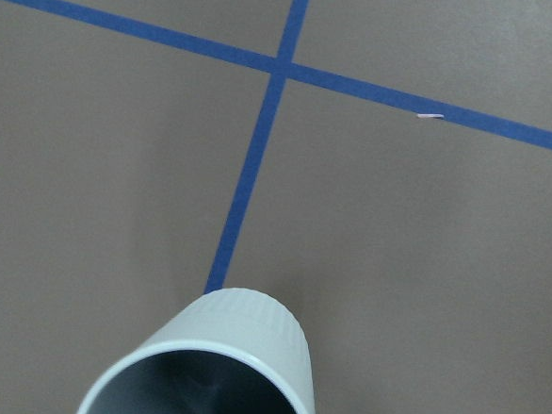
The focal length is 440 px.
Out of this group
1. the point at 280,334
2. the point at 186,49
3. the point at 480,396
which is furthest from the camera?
the point at 186,49

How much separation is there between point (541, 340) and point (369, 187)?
128 mm

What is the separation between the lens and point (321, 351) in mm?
252

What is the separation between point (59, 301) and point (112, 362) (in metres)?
0.050

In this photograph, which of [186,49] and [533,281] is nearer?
[533,281]

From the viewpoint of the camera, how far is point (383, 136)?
0.256 metres

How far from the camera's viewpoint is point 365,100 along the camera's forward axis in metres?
0.258

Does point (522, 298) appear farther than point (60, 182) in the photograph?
No

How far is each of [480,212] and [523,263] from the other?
3.7 centimetres

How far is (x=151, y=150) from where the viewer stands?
0.267 metres

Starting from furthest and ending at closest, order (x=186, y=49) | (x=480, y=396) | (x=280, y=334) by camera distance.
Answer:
(x=186, y=49)
(x=480, y=396)
(x=280, y=334)

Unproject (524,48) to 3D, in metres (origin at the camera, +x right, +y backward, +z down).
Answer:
(0.144, -0.252, -0.092)

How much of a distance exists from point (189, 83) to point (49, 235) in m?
0.128

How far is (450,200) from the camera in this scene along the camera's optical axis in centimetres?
25.1

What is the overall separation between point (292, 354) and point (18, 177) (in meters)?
0.214

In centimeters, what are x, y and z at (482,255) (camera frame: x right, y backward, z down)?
(11.8, -24.8, 2.7)

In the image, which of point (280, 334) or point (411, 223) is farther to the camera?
point (411, 223)

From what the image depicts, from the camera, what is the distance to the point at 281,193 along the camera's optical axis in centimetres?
25.9

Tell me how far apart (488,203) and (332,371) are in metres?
0.132

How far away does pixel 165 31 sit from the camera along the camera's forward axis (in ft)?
0.886

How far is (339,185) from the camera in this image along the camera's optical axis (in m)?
0.257

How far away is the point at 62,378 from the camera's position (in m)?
0.264

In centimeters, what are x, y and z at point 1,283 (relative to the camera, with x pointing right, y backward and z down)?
(-17.1, -27.1, 4.8)
